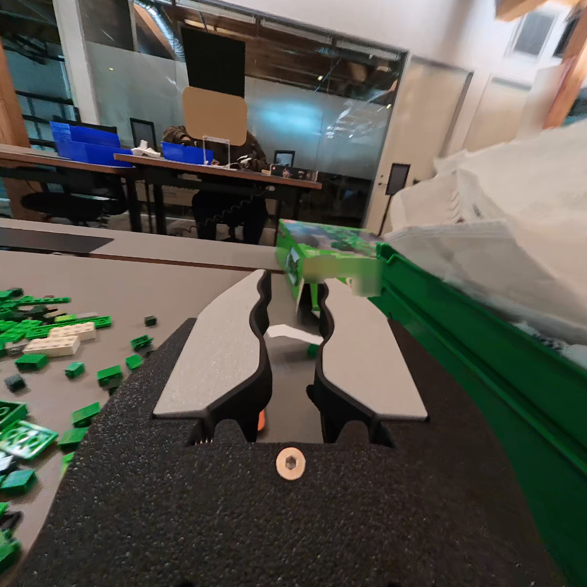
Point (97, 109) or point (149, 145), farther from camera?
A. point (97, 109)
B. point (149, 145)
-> A. point (97, 109)
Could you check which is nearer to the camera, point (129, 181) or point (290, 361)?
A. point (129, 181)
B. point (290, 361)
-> B. point (290, 361)
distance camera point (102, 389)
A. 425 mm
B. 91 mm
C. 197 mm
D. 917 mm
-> C. 197 mm
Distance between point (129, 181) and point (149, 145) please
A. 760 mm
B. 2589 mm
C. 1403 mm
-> A. 760 mm
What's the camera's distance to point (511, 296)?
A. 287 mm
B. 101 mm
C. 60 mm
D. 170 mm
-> B. 101 mm
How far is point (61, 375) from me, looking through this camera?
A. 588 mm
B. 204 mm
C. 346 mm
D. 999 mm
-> B. 204 mm
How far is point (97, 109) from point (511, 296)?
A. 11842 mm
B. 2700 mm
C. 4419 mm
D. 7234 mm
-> C. 4419 mm
